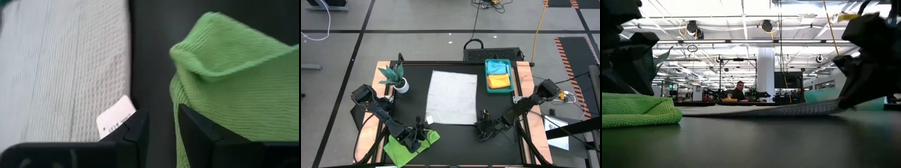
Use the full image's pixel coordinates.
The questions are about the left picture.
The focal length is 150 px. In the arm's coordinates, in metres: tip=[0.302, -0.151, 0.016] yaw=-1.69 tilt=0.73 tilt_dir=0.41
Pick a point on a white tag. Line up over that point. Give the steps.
White tag: pixel (114, 116)
Where the gripper would land: (175, 114)
Offset right in the image: about -0.065 m
Offset up in the image: about 0.000 m
Image right, in the arm's axes = (cos(yaw), sin(yaw)) = (cos(-1.69), sin(-1.69)) = (-0.119, -0.993)
Image up, in the arm's axes = (-sin(yaw), cos(yaw)) = (0.993, -0.119)
Move = offset right * image right + offset up * image up = -0.065 * (-0.119, -0.993) + 0.000 * (0.993, -0.119) = (0.008, 0.065) m
Goal = tip + move = (0.302, -0.151) + (0.008, 0.065) = (0.310, -0.086) m
Length of the move = sqrt(0.008^2 + 0.065^2) = 0.065 m
Already lined up (within 0.02 m)? 0.065 >= 0.02, so no
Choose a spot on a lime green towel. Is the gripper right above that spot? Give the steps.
Lime green towel: pixel (233, 80)
Where the gripper would land: (175, 114)
Offset right in the image: about 0.049 m
Offset up in the image: about 0.023 m
Image right, in the arm's axes = (cos(yaw), sin(yaw)) = (cos(-1.69), sin(-1.69)) = (-0.119, -0.993)
Image up, in the arm's axes = (-sin(yaw), cos(yaw)) = (0.993, -0.119)
Move = offset right * image right + offset up * image up = 0.049 * (-0.119, -0.993) + 0.023 * (0.993, -0.119) = (0.017, -0.051) m
Goal = tip + move = (0.302, -0.151) + (0.017, -0.051) = (0.319, -0.202) m
Length of the move = sqrt(0.017^2 + (-0.051)^2) = 0.054 m
Lined up (within 0.02 m)? 0.054 >= 0.02, so no
